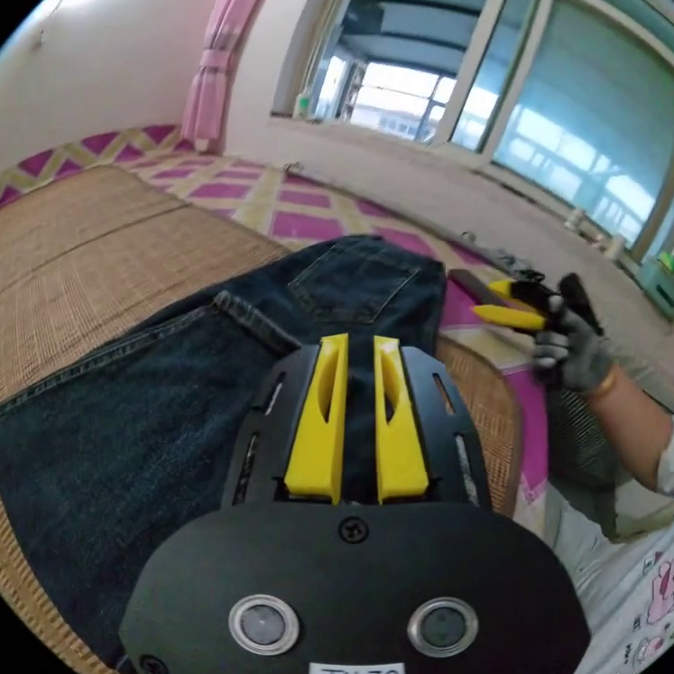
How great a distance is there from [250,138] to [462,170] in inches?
48.62

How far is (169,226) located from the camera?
51.2 centimetres

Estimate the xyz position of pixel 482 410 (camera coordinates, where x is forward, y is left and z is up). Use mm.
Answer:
(314, -203, -106)

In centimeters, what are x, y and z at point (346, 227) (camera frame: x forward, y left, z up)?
(73.7, -2.3, 33.2)

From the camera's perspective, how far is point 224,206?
674 millimetres

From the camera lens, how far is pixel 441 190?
3.003 ft

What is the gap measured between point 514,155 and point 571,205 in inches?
13.43

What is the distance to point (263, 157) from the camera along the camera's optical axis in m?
1.255

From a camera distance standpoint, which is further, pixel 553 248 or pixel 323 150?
pixel 323 150

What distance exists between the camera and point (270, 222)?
25.35 inches

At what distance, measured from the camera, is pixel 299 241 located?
23.18 inches

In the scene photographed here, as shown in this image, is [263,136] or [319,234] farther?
[263,136]

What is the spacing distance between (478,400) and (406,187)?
998mm

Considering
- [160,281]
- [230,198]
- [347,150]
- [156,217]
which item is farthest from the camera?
[347,150]

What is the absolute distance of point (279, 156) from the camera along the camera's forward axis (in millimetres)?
1206

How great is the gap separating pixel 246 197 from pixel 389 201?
0.600 meters

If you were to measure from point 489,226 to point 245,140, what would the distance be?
1.473m

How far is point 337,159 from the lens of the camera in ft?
3.495

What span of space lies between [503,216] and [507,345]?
0.716 meters

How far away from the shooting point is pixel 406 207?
1017 millimetres

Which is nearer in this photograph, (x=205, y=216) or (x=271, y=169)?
(x=205, y=216)

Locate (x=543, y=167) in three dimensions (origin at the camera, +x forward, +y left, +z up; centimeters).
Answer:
(74.1, -90.0, 76.8)

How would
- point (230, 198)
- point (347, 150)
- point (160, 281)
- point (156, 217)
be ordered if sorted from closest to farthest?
point (160, 281) → point (156, 217) → point (230, 198) → point (347, 150)
